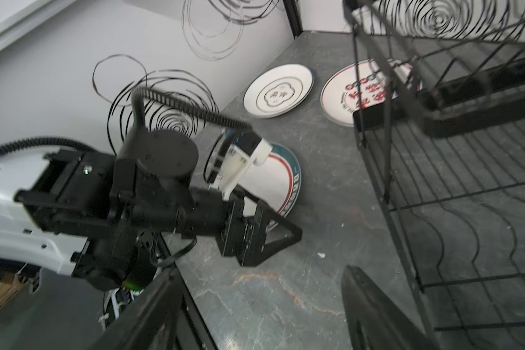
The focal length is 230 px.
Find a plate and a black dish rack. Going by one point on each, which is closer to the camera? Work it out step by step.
Plate: at (282, 86), depth ~ 64.7 cm
Black dish rack: at (487, 194), depth ~ 29.3 cm
Comparison: 29.3 < 64.7
Closer to the camera: black dish rack
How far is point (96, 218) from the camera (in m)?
0.236
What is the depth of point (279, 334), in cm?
30.9
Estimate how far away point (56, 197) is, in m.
0.222
